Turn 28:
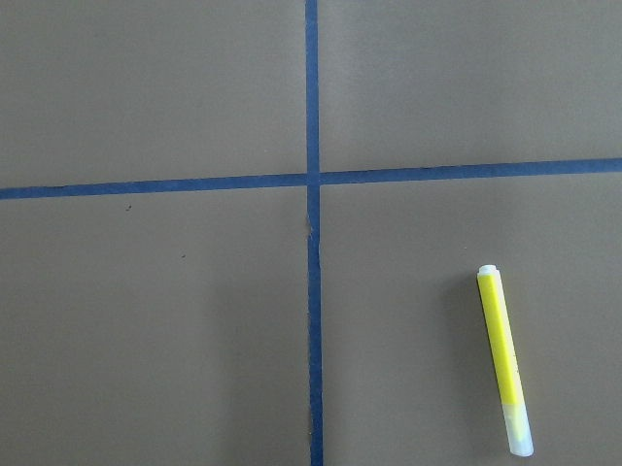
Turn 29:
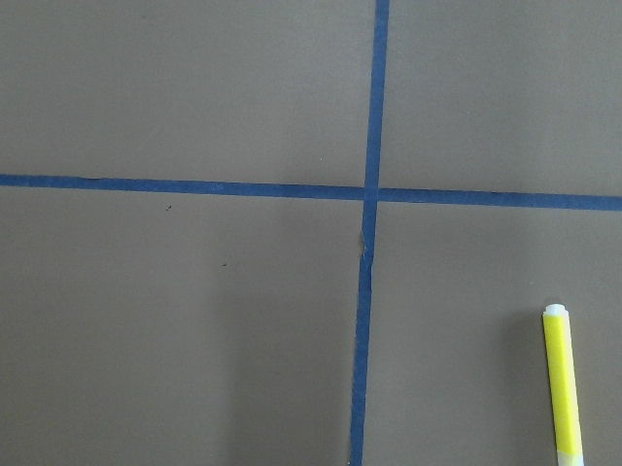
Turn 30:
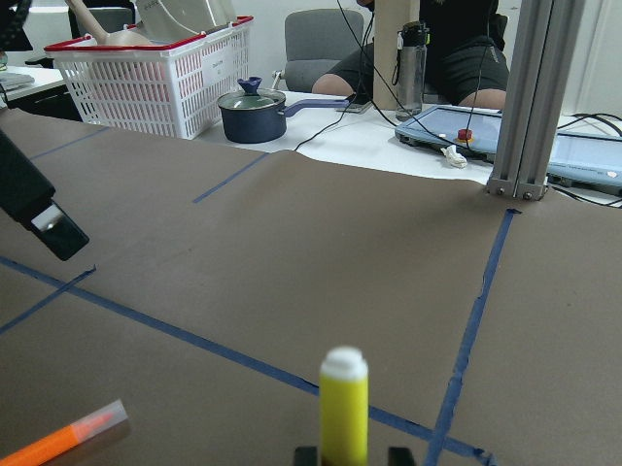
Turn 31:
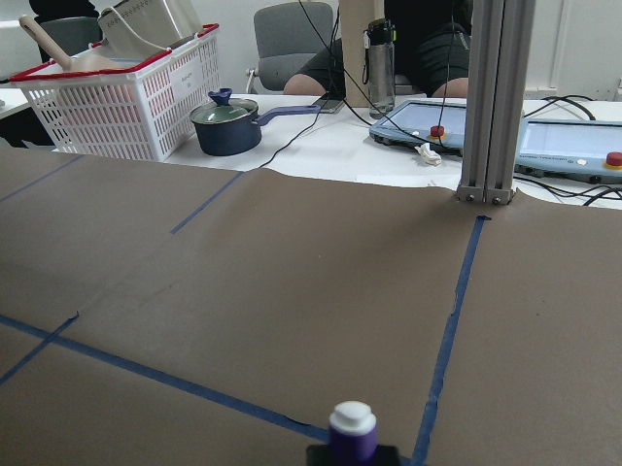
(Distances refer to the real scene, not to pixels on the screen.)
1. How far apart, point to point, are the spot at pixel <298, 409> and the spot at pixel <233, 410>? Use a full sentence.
Going straight from the spot at pixel <298, 409> to the spot at pixel <233, 410> covers 58 mm.
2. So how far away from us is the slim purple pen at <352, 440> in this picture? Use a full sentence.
The slim purple pen at <352, 440> sits 132 mm from the camera.
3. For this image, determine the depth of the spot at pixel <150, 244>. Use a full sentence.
The camera sees the spot at pixel <150, 244> at a depth of 633 mm.
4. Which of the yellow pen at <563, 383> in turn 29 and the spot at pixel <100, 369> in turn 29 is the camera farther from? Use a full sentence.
Out of the yellow pen at <563, 383> in turn 29 and the spot at pixel <100, 369> in turn 29, the one further from the camera is the spot at pixel <100, 369> in turn 29.
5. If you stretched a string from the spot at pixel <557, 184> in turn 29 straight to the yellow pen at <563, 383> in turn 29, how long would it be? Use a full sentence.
The straight-line distance between the spot at pixel <557, 184> in turn 29 and the yellow pen at <563, 383> in turn 29 is 138 mm.
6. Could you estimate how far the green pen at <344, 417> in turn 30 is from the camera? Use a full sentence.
The distance from the camera to the green pen at <344, 417> in turn 30 is 135 mm.
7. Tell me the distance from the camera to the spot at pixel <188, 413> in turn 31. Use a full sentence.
From the look of it, the spot at pixel <188, 413> in turn 31 is 396 mm from the camera.
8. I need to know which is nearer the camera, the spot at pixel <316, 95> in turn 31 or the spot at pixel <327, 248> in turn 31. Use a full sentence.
Comparing the spot at pixel <316, 95> in turn 31 with the spot at pixel <327, 248> in turn 31, the nearer to the camera is the spot at pixel <327, 248> in turn 31.
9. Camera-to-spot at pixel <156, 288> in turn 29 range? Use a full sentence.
The camera's distance to the spot at pixel <156, 288> in turn 29 comes out to 359 mm.
